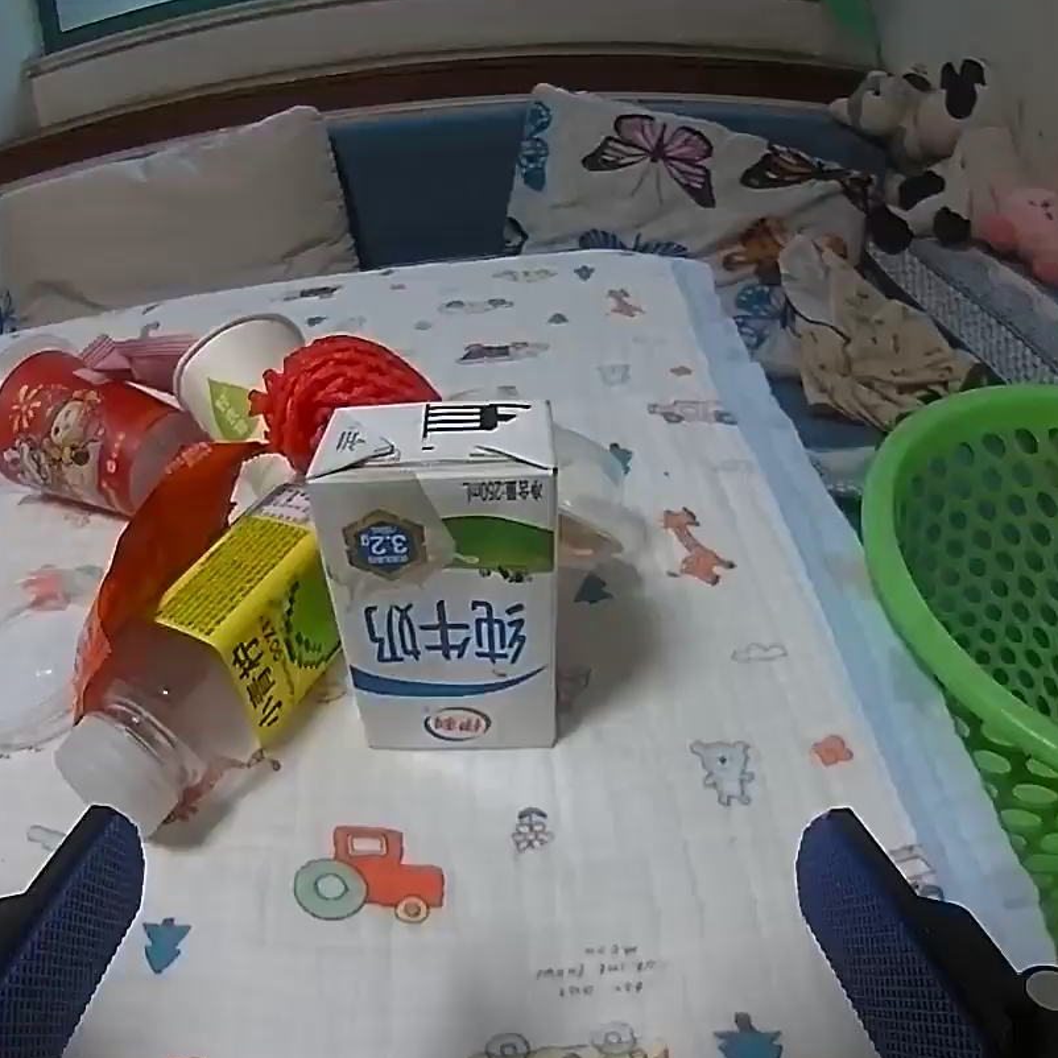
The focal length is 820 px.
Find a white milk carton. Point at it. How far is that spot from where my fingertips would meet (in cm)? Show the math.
Where the fingertips would meet: pixel (476, 810), depth ≈ 12.9 cm
White milk carton: pixel (430, 500), depth ≈ 20.5 cm
Forward = object depth - fingertip depth = 20.5 - 12.9 = 7.6 cm
Right of the fingertips ≈ -1.1 cm
Down from the fingertips ≈ -5.8 cm
Total distance = √(forward² + right² + down²) = √(7.6² + (-1.1)² + (-5.8)²) = 9.6 cm
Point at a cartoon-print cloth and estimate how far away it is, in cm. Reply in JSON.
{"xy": [445, 1053], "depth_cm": 18.9}
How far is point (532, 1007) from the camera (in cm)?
19.7
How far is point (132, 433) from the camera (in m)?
0.352
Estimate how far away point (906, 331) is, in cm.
101.1
